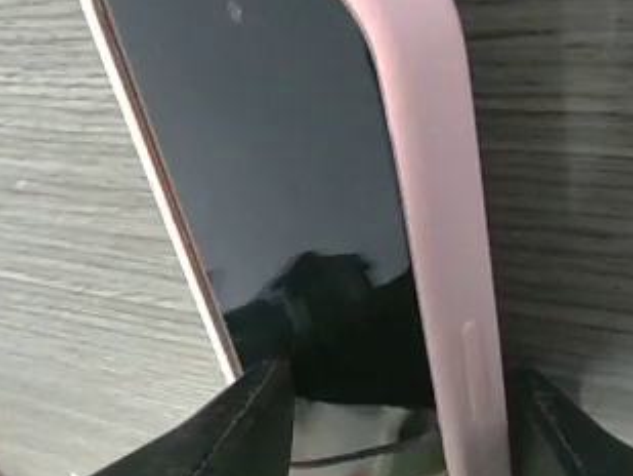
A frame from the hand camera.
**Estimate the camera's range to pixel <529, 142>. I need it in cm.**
11.7 centimetres

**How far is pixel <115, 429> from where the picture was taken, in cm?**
24.6 centimetres

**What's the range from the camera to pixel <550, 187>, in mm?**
120 millimetres

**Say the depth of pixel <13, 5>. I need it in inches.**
6.4 inches

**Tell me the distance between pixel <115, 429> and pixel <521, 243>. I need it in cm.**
16.0 centimetres

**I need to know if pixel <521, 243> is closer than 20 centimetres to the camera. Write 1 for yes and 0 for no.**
1

